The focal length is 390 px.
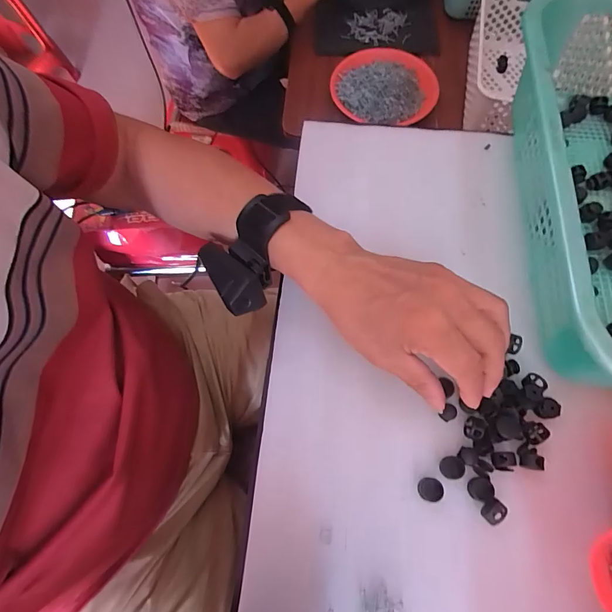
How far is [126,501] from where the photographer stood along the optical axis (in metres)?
0.314

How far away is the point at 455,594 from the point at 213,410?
29.8cm

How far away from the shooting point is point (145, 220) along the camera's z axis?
29.89 inches

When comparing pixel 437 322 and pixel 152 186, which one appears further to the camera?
pixel 152 186

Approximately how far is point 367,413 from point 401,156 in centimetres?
28.1

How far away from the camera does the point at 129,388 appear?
322 mm

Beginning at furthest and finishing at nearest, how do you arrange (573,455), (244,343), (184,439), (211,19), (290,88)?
1. (290,88)
2. (211,19)
3. (244,343)
4. (184,439)
5. (573,455)

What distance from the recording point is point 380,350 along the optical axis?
0.877 ft

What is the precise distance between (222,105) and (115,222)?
40.3cm

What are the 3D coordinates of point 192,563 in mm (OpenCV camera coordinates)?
(-115, 262, 394)

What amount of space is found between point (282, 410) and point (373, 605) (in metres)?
0.148

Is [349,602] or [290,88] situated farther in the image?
[290,88]

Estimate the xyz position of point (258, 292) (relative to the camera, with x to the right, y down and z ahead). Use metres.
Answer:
(-0.037, -0.010, 0.302)

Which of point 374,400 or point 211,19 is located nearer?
point 374,400

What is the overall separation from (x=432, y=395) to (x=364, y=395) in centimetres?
6.0

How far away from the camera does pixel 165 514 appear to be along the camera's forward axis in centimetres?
39.4

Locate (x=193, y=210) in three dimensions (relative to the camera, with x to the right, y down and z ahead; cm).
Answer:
(-9.4, -8.0, 32.4)

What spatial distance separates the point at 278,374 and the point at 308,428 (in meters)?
0.050

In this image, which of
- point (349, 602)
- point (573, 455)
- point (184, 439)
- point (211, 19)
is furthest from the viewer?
point (211, 19)

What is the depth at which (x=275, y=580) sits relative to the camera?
0.275 metres

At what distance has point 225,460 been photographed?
1.533 feet

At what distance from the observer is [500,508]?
278 millimetres

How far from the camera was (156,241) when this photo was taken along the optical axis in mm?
785
